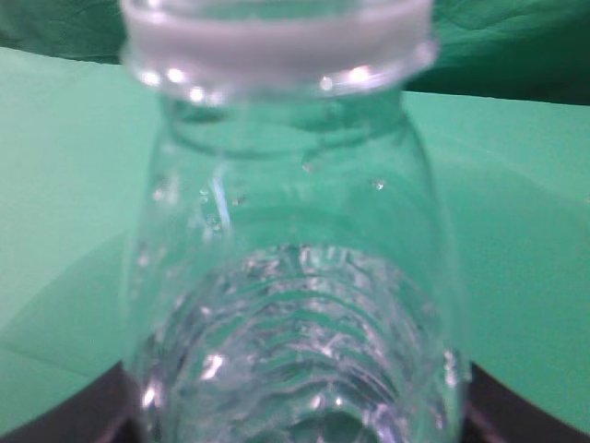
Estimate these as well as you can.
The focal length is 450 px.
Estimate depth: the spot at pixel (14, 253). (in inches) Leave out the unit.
10.9
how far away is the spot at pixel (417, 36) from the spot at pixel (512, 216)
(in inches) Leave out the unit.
8.9
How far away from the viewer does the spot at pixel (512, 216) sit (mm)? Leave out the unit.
267
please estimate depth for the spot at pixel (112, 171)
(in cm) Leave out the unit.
34.9
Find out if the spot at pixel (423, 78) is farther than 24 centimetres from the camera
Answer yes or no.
Yes
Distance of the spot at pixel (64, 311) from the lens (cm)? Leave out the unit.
23.8
